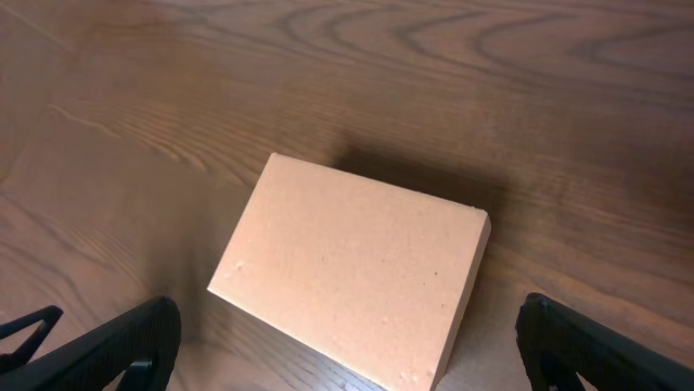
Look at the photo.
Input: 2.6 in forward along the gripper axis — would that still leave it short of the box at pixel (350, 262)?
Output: yes
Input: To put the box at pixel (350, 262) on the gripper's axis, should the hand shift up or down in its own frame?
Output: down
